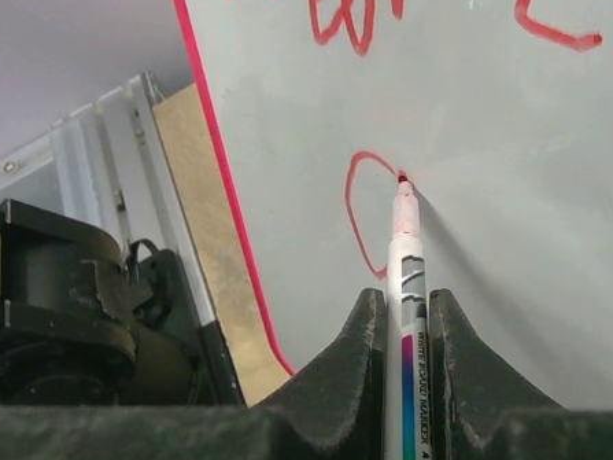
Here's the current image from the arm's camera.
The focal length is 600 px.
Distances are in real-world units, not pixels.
Between the point at [192, 168] and the point at [302, 80], the distance is 297 millimeters.
Between the point at [457, 69] and the point at [192, 168], the lens is nearest to the point at [457, 69].
Of the two, the point at [21, 287] and the point at [222, 339], the one nearest the camera is the point at [21, 287].
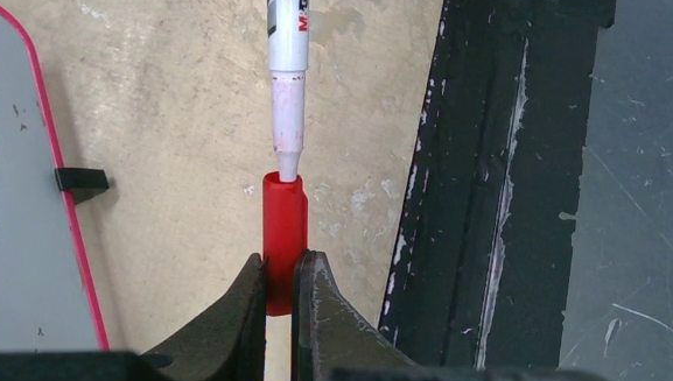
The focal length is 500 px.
Between the point at [25, 188] and the point at [531, 332], the distance is 298 millimeters.
Between the point at [25, 188] and the point at [615, 338], the lens is nearest to the point at [25, 188].
Of the two, the point at [139, 262] and the point at [587, 145], the one nearest the camera is the point at [139, 262].
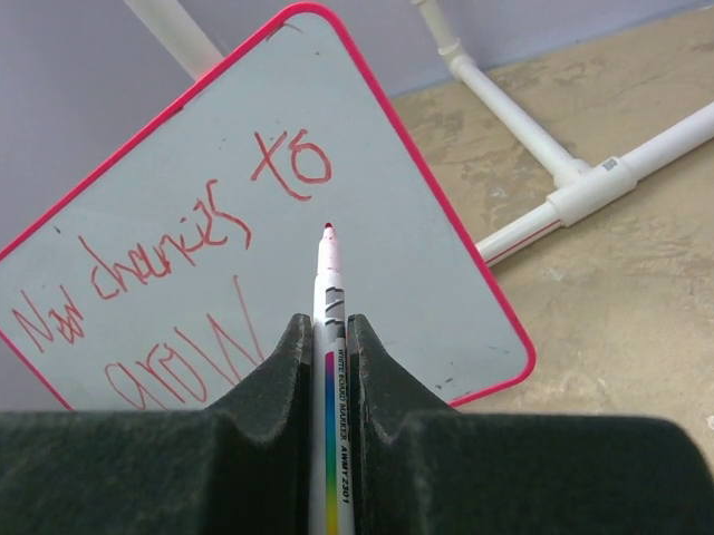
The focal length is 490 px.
Between the point at [35, 332] and the point at [650, 479], the distance is 503 millimeters.
Between the point at [278, 324] and the point at [650, 479], the lens is nearest to the point at [650, 479].
Of the two, the point at [579, 97] and the point at [396, 395], the one nearest the camera is the point at [396, 395].
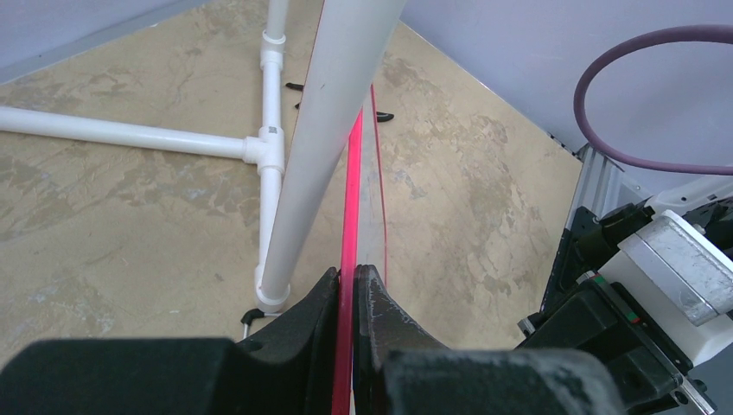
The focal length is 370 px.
Between the point at [686, 89] and the point at [492, 238], the distance is 449 millimeters.
Between the point at [686, 89] and the point at [151, 183], the lens is nearest to the point at [151, 183].
Of the two, the point at [270, 184] and the point at [413, 66], the one nearest the camera is the point at [270, 184].
